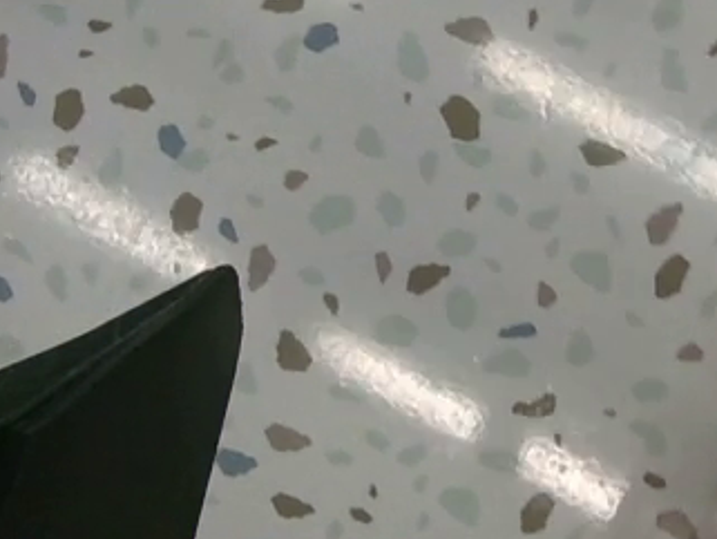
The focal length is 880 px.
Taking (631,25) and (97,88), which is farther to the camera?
(97,88)

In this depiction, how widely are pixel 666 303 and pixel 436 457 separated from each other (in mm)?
122

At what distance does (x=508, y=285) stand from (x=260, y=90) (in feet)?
0.45

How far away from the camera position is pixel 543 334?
14.95 inches

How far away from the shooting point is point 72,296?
1.388 ft

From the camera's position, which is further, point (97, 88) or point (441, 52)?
point (97, 88)

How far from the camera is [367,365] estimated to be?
0.40 metres

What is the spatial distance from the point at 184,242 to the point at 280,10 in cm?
11.1

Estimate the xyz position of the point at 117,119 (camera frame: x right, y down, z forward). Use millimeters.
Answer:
(-106, -67, 408)

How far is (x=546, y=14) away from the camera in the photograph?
361mm

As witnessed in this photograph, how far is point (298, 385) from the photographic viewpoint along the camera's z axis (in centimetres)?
40.6

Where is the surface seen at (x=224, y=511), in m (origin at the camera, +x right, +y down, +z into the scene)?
(-0.058, 0.107, 0.421)

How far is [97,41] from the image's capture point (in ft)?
1.33

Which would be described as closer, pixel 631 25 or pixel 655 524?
pixel 631 25

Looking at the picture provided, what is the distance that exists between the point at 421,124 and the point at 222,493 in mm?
188

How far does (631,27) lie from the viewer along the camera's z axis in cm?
35.4

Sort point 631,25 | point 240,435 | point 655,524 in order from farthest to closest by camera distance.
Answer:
1. point 240,435
2. point 655,524
3. point 631,25

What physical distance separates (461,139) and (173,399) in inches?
10.64

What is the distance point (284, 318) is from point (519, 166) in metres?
0.12

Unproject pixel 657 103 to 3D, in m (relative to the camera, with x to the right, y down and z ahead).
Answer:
(0.127, -0.070, 0.356)

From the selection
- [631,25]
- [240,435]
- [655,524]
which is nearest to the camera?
[631,25]

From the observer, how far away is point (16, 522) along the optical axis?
0.293 feet

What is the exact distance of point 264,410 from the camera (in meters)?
0.41
